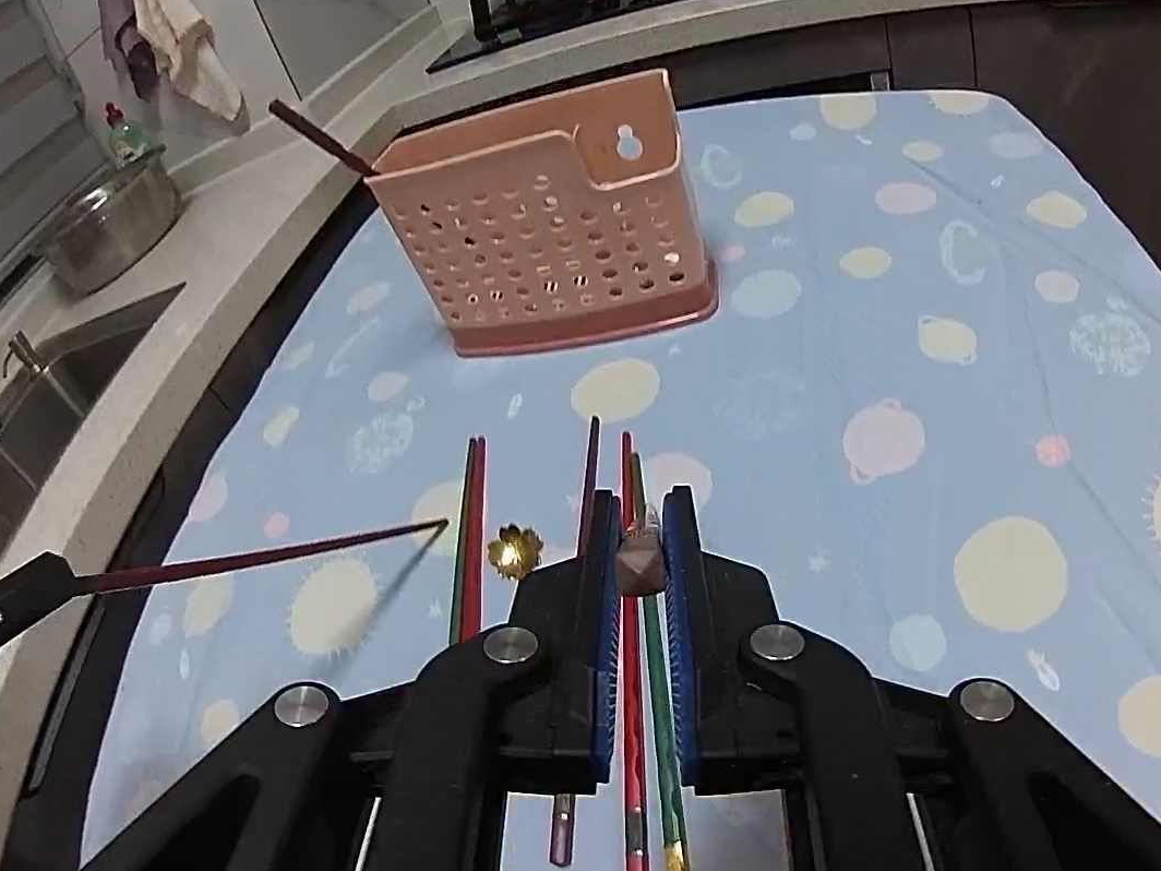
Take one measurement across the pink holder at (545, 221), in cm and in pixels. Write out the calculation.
Actual size ≈ 16.0 cm
Edge pixels: (512, 104), (569, 346)
Apparent size = √((569 - 512)² + (346 - 104)²) = 249 px
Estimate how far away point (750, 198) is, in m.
0.519
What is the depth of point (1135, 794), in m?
0.156
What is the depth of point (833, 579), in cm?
27.1
